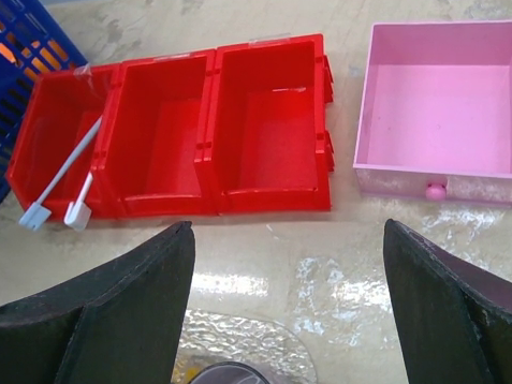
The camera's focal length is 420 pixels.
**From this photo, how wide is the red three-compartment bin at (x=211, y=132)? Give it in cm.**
17.9 centimetres.

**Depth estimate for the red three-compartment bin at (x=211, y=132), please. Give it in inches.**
16.6 inches.

